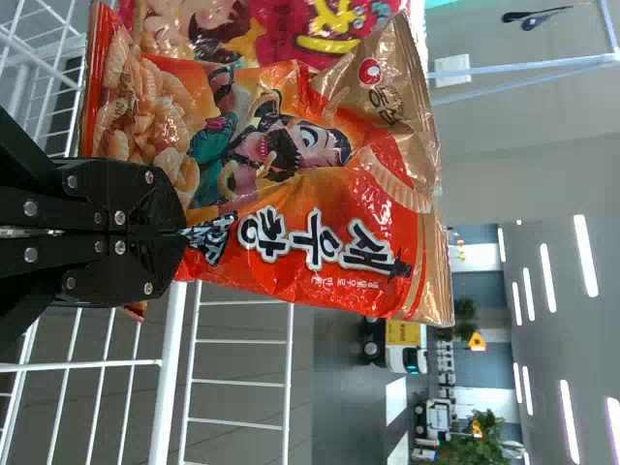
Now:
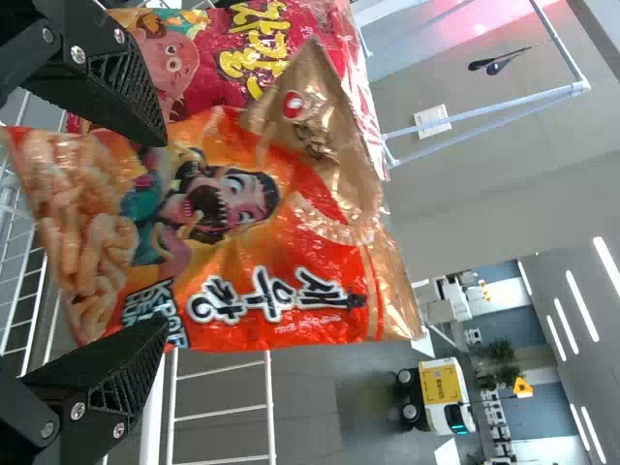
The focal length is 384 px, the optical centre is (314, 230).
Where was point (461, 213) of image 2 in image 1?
[461, 169]
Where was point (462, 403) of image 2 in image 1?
[420, 348]
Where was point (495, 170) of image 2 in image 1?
[504, 132]
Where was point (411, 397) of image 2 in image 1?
[374, 336]
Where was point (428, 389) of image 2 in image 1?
[392, 332]
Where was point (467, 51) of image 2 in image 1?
[504, 0]
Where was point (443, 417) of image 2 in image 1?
[400, 357]
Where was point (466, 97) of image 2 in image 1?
[492, 51]
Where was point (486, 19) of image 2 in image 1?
out of view
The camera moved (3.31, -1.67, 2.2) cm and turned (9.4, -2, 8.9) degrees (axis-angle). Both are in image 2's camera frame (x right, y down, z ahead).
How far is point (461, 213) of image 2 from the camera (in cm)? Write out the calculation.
Same point in image 1: (461, 169)
Lens distortion: small
Corrected for the turn = (461, 169) rotated by (-9.4, 2, -8.9) degrees = (467, 209)
Shift in x = 467 - 461 = 6 px, too small to triangulate
Depth ≈ 135.8 cm
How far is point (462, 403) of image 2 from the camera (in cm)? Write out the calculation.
Same point in image 1: (420, 348)
Lens distortion: small
Corrected for the turn = (420, 348) rotated by (-9.4, 2, -8.9) degrees = (465, 402)
Shift in x = 465 - 462 = 3 px, too small to triangulate
Depth ≈ 385.9 cm
